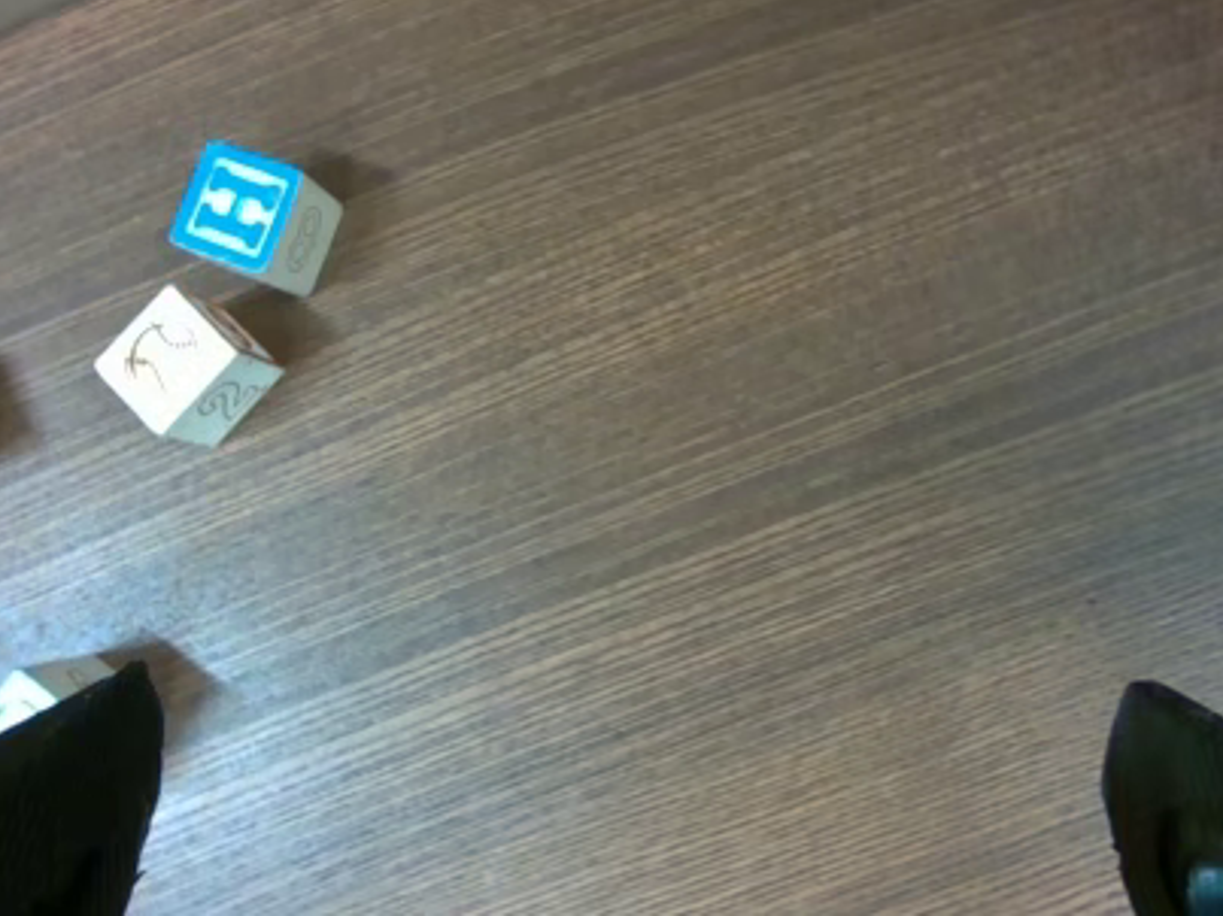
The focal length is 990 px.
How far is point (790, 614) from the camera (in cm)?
26.3
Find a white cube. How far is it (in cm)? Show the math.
Pixel: (180, 365)
Opposite edges: (136, 318), (239, 421)
Span in pixels = sqrt((239 - 136)^2 + (421 - 318)^2) = 146 px
Physical span ≈ 3.9 cm
Distance from the camera = focal length * physical span / span in pixels = 990 * 3.9 / 146 = 26.4 cm
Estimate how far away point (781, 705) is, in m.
0.259
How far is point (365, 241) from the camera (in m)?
0.293
